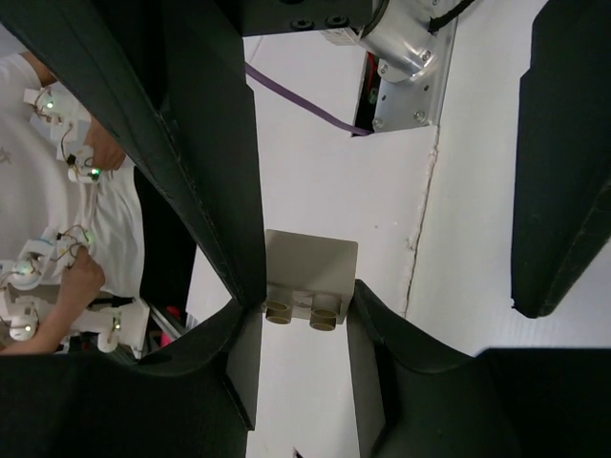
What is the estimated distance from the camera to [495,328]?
0.302 meters

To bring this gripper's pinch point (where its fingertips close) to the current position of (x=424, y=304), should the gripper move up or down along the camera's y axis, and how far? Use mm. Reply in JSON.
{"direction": "down", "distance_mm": 47}

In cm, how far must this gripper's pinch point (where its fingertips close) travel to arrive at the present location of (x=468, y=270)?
22.8

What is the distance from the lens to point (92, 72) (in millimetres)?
60

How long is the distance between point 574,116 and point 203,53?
0.246ft

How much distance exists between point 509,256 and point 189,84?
0.297m

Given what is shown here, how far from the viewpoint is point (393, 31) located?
1.180 feet

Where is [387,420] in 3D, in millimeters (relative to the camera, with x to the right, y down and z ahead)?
(15, 37, 74)

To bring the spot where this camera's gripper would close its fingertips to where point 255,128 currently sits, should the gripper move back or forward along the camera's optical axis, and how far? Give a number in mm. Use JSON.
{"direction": "back", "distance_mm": 36}

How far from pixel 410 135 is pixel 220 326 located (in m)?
0.351

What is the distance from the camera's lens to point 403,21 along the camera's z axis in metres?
0.358

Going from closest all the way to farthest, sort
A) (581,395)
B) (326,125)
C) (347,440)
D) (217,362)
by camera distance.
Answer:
(581,395) → (217,362) → (347,440) → (326,125)

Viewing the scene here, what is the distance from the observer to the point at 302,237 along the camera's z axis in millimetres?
126

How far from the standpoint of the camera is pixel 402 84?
1.342 ft

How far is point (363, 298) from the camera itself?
0.121 m

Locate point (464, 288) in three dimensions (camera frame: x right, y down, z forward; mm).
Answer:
(133, 48, 329)

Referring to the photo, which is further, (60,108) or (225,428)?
(60,108)

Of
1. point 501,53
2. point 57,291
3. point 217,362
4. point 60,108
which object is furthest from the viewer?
point 57,291

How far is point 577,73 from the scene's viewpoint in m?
0.069

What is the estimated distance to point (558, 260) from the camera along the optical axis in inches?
3.13

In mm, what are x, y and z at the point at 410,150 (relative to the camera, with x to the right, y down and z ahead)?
(103, -88, 395)

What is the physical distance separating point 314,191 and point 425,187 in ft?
0.607

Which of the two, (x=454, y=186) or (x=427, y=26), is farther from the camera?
(x=427, y=26)

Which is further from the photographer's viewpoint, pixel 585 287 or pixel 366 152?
pixel 366 152

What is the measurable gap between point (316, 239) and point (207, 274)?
69.8 centimetres

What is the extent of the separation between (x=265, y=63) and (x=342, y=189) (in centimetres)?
37.4

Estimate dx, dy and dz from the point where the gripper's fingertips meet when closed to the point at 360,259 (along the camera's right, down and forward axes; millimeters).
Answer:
(58, 7, 282)
